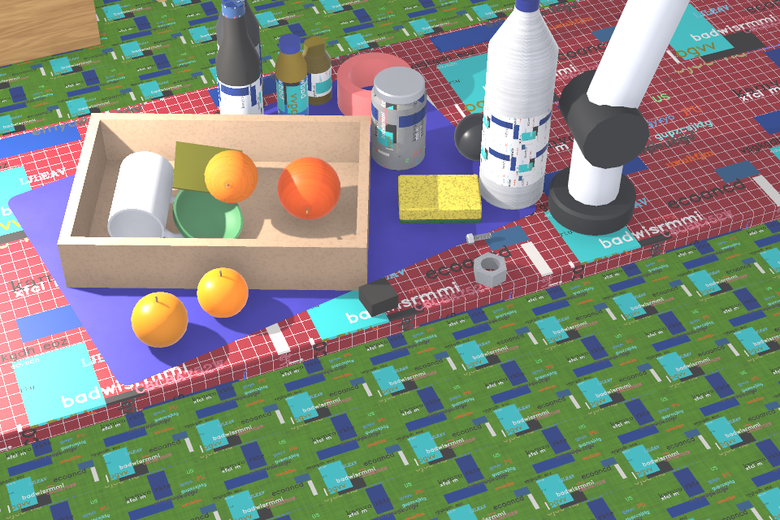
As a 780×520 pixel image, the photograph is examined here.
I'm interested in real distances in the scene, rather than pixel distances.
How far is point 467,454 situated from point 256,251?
2.578 feet

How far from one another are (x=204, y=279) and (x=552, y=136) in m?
0.577

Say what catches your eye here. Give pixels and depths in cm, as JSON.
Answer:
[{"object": "bolt", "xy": [477, 237], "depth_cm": 181.2}, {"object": "block", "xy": [378, 296], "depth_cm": 171.4}]

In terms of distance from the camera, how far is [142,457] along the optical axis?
2340 mm

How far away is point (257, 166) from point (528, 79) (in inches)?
16.56

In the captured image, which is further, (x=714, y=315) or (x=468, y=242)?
(x=714, y=315)

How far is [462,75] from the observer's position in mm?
2078

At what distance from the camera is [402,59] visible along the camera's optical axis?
2025 mm

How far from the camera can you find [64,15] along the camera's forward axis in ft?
10.169

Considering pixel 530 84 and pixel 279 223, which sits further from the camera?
pixel 279 223

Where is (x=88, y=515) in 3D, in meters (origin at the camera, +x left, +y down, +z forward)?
(0.491, 0.416, 2.254)

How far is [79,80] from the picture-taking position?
3.093 metres

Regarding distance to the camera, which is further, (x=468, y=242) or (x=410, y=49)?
(x=410, y=49)

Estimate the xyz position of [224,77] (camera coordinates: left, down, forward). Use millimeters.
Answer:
(222, -245, 1861)

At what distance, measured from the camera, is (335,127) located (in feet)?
6.178

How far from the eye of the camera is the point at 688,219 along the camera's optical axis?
185.3cm

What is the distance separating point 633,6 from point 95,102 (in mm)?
1679

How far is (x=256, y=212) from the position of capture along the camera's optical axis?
1851mm
